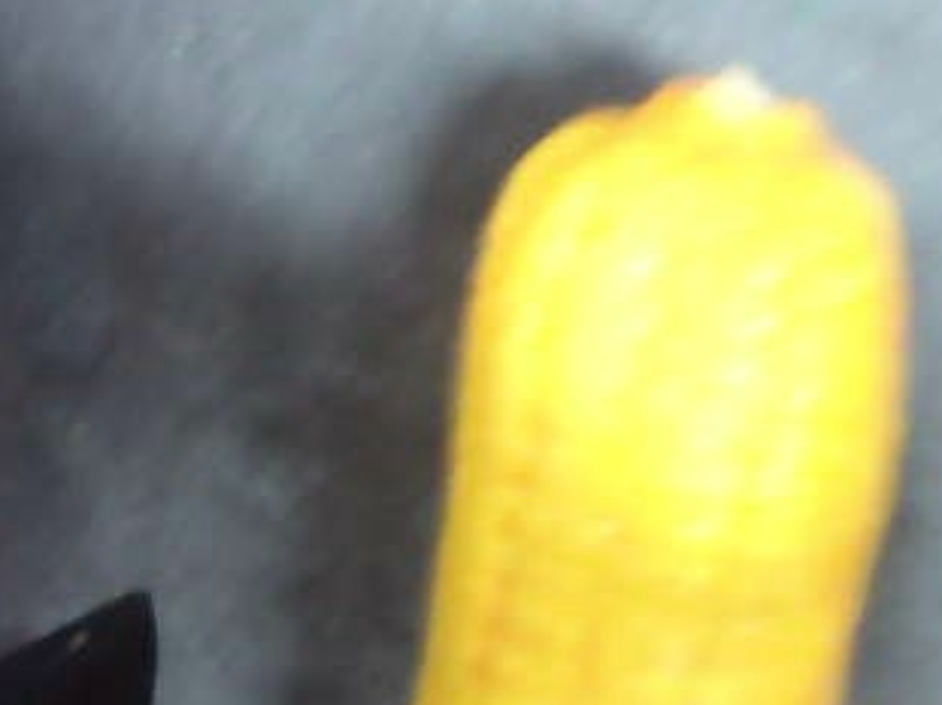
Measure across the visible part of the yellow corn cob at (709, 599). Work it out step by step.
Real size ≈ 3.8 cm
Edges: (441, 557), (856, 623)
Size in pixels = √((856 − 441)² + (623 − 557)²) = 420 px
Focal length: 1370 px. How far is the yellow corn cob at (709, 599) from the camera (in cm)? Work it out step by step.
Distance = focal length × real size / size in pixels = 1370 × 3.8 / 420 = 12.4 cm
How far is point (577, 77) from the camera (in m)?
0.155
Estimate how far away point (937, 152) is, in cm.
15.9
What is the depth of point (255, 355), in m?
0.154
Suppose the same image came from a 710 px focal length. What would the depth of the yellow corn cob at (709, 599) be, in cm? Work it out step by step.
Distance = focal length × real size / size in pixels = 710 × 3.8 / 420 = 6.4 cm
